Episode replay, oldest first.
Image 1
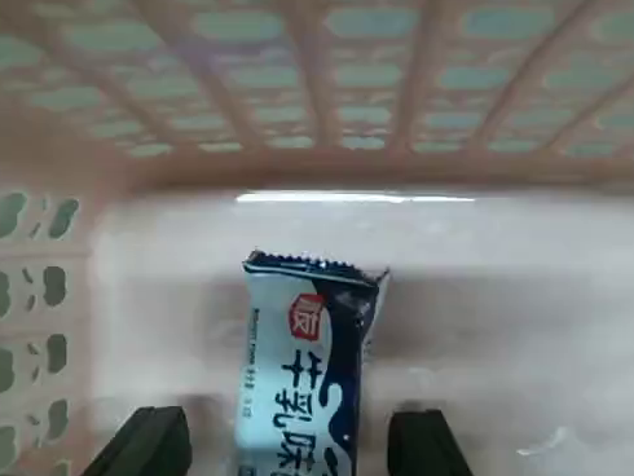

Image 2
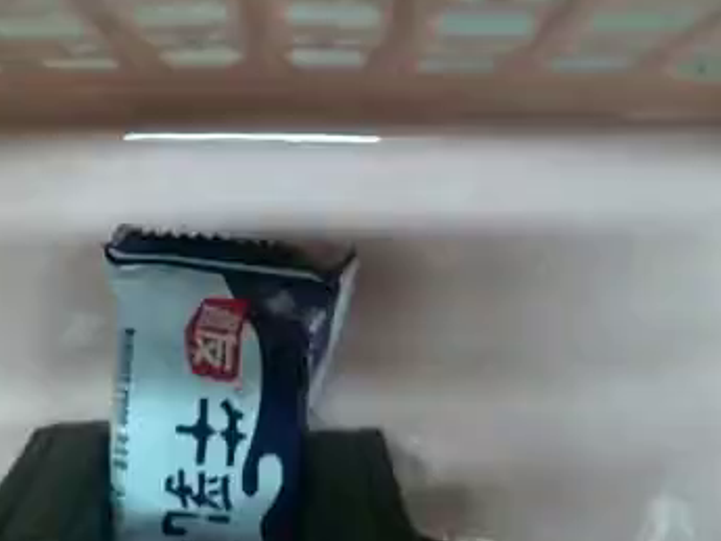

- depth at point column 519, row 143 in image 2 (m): 0.168
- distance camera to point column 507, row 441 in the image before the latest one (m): 0.172
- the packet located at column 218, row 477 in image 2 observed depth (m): 0.149
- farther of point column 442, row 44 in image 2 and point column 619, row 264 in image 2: point column 619, row 264 in image 2
